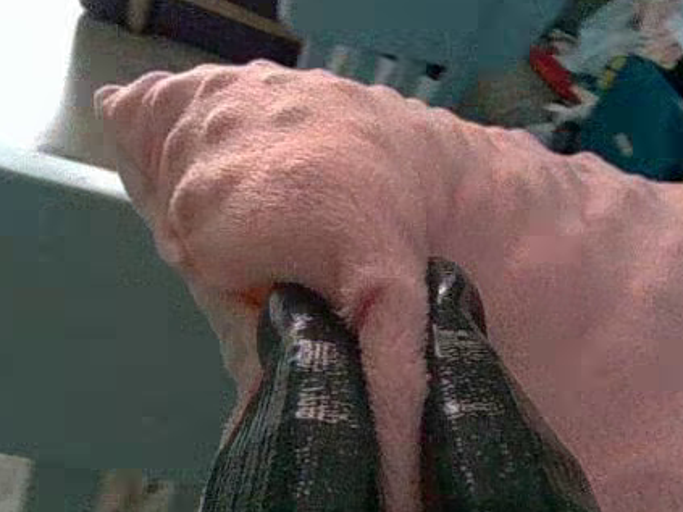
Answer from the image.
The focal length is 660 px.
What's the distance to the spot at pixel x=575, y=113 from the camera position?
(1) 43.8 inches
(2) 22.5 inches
(1) 43.8 inches
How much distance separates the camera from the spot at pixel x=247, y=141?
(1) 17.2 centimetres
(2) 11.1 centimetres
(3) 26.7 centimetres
(2) 11.1 centimetres
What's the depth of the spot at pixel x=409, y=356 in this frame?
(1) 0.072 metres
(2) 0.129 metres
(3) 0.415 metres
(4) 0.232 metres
(1) 0.072 metres
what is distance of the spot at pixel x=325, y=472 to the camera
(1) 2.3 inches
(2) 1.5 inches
(1) 2.3 inches
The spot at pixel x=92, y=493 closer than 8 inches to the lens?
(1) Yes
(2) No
(2) No
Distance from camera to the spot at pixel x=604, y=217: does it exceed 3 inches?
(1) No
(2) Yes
(2) Yes
